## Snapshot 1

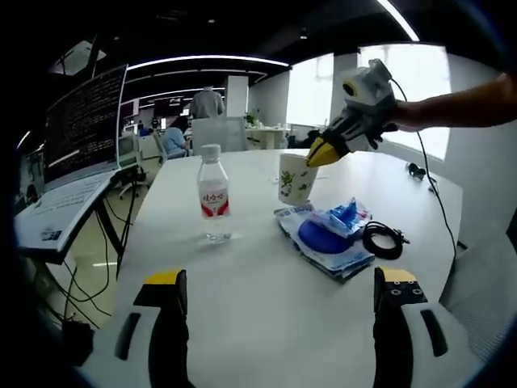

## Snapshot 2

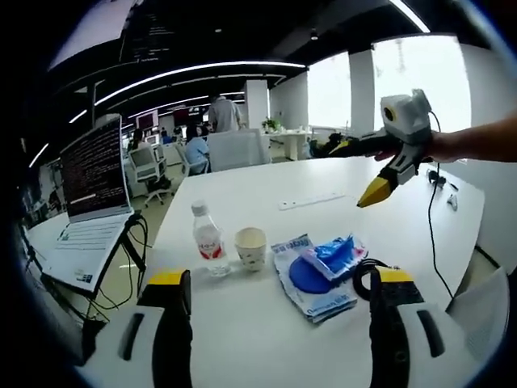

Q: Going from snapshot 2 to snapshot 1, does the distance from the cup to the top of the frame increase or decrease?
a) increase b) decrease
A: b
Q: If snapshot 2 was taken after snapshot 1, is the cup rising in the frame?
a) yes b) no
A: b
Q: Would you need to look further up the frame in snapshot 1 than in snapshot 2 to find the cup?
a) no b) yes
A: b
